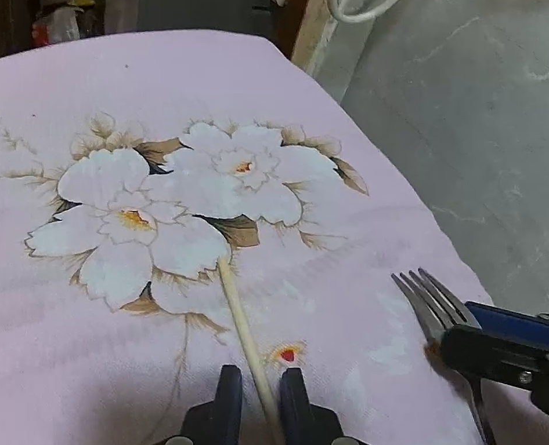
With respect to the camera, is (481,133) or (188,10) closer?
(481,133)

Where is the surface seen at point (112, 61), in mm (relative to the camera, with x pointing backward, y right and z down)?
(-251, -127, -138)

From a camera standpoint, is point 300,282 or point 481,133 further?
point 481,133

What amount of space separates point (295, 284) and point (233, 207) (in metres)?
0.052

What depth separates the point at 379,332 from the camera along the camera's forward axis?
14.1cm

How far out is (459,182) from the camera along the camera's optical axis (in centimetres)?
63.6

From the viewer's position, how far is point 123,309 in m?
0.124

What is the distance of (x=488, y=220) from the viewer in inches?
23.01

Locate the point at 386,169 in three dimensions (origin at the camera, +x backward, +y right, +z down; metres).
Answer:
(-0.239, 0.077, -0.039)

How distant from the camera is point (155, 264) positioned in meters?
0.142

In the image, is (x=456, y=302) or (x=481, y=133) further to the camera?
(x=481, y=133)

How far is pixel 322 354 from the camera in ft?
0.421

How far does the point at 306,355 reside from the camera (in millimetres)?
127

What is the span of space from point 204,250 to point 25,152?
128mm

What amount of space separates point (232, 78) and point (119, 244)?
18.0 centimetres

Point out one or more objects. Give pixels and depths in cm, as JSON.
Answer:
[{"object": "fork", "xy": [430, 304], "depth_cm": 15.4}, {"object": "pale wooden chopstick", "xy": [244, 324], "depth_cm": 13.0}]

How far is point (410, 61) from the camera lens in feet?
2.223

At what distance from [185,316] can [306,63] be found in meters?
0.807
